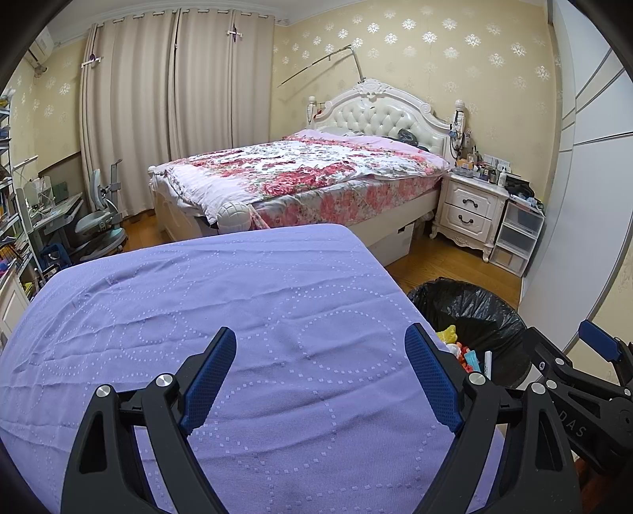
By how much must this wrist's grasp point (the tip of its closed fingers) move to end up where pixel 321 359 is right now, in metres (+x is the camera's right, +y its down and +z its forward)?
(0.002, 0.058, 0.098)

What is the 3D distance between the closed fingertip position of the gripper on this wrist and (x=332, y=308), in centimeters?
16.2

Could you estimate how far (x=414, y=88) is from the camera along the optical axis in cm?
174.5

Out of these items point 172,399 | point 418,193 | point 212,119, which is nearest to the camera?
point 172,399

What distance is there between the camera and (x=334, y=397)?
0.633ft

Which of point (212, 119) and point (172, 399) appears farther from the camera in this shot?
point (212, 119)

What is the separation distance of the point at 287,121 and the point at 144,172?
81.21 inches

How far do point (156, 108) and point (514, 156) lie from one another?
3.558 m

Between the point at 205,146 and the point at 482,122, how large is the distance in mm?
2962

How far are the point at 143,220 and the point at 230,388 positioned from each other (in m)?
2.963

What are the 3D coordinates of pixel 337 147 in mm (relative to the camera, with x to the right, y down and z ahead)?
(142, -965, 1811)

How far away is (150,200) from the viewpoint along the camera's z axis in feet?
7.407

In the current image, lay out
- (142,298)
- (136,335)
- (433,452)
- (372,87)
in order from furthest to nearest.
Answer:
(372,87)
(142,298)
(136,335)
(433,452)

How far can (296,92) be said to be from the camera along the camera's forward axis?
2703 millimetres

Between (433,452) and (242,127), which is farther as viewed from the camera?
(242,127)

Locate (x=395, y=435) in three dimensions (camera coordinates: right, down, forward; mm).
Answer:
(63, 141, 158)

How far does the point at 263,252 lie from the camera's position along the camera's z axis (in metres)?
0.398

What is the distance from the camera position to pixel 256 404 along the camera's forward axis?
184 millimetres

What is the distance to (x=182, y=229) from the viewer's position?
1233 mm

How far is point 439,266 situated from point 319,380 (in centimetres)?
154.2

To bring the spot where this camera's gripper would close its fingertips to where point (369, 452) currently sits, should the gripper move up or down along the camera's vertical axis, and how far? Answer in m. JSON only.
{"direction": "down", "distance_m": 0.114}

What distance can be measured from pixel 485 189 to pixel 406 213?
0.681 metres

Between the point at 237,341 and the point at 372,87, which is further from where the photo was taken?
the point at 372,87

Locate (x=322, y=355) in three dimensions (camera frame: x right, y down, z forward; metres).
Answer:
(0.003, 0.090, 0.233)

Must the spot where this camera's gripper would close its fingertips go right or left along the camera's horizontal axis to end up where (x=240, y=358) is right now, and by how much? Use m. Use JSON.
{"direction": "left", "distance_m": 0.080}

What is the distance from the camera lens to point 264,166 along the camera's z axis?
1.020m

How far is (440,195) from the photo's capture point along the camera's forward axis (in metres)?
1.661
